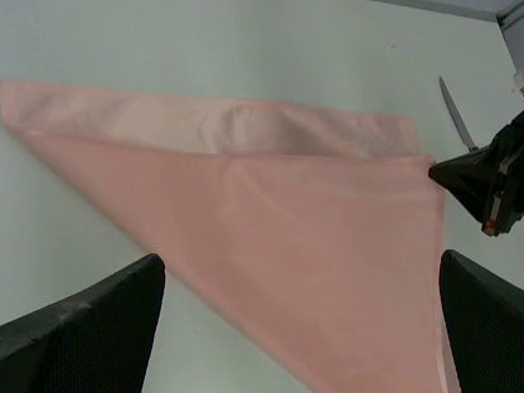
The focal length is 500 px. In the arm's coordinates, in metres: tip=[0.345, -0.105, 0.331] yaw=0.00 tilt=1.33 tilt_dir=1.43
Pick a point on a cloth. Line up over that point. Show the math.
Cloth: pixel (271, 219)
Where the gripper would land: (114, 358)
Error right in the image ≈ 0.140 m
Error up in the image ≈ 0.147 m
Image right, in the arm's axes = (cos(yaw), sin(yaw)) = (cos(0.00), sin(0.00)) = (1.000, 0.000)
Image up, in the arm's axes = (-sin(yaw), cos(yaw)) = (0.000, 1.000)
Move = error right · image right + error up · image up = 0.140 · (1.000, 0.000) + 0.147 · (0.000, 1.000) = (0.140, 0.147) m
Goal = tip + move = (0.345, -0.105) + (0.140, 0.147) = (0.485, 0.042) m
Distance to move = √(0.140² + 0.147²) = 0.203 m
Lined up before moving (within 0.02 m)? 0.203 ≥ 0.02, so no
